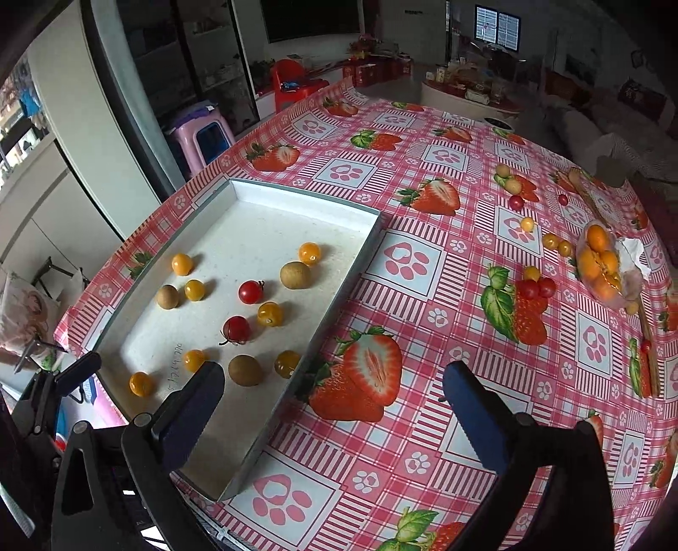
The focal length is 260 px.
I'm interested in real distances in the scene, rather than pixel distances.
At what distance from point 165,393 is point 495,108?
188.4cm

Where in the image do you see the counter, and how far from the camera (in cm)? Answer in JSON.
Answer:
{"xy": [423, 263], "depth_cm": 25.1}

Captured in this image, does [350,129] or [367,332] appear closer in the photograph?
[367,332]

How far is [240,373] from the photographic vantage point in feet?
0.594

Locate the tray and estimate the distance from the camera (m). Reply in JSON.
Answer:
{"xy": [339, 292], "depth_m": 0.204}

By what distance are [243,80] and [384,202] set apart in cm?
196.1

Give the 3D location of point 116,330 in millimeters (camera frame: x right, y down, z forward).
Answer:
(-239, 45, 213)

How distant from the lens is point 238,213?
31.1 cm

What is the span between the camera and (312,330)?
0.220m

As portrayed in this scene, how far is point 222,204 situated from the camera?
311 mm

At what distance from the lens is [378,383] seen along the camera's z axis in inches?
7.64

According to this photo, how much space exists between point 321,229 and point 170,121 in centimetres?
140.7

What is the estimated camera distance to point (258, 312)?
0.215 m

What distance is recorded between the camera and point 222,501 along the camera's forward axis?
130mm

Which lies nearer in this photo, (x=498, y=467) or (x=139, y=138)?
(x=498, y=467)

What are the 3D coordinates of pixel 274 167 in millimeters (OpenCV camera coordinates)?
(-91, -192, 370)

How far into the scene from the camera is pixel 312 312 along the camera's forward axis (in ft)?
0.751

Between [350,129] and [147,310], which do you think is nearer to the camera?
[147,310]

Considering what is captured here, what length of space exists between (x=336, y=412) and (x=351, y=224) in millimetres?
189
